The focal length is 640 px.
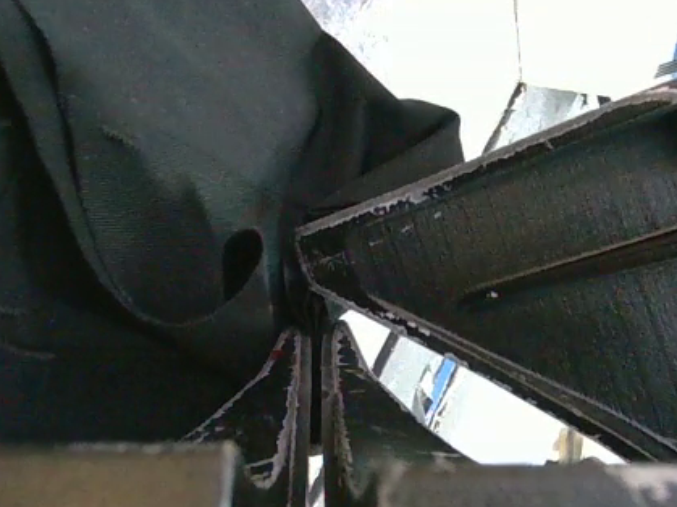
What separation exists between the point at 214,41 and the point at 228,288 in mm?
45

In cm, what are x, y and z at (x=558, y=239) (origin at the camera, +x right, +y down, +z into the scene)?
(3.7, -0.2, 10.8)

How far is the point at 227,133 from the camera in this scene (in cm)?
11.0

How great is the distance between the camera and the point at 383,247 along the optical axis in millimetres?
121

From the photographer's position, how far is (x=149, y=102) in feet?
0.307

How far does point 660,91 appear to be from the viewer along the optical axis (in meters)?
0.094

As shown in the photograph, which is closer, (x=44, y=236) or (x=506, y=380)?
(x=44, y=236)

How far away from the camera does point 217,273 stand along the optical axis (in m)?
0.115

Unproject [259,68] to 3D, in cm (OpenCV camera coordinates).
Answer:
(-1.4, -3.4, 11.4)

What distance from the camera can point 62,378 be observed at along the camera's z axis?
0.296 feet

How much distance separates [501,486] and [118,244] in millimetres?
76

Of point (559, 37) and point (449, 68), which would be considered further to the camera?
point (559, 37)

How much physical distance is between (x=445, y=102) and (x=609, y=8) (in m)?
0.074

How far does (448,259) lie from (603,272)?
2.6 centimetres

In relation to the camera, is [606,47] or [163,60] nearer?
[163,60]

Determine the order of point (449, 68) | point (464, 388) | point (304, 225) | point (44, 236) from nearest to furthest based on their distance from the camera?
1. point (44, 236)
2. point (304, 225)
3. point (449, 68)
4. point (464, 388)

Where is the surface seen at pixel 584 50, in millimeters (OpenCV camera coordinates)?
(93, -77, 241)

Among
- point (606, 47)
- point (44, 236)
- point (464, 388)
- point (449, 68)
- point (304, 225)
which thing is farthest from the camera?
point (464, 388)

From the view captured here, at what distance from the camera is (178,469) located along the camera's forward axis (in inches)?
1.29

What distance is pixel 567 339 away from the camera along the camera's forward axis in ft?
0.362

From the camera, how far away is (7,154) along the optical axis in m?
0.077

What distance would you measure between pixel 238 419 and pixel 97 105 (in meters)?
0.047

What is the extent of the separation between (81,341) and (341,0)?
90mm
